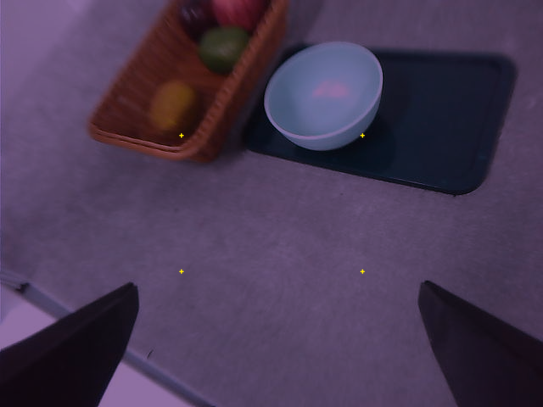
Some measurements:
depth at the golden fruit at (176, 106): 45 centimetres
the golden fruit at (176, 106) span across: 6 centimetres
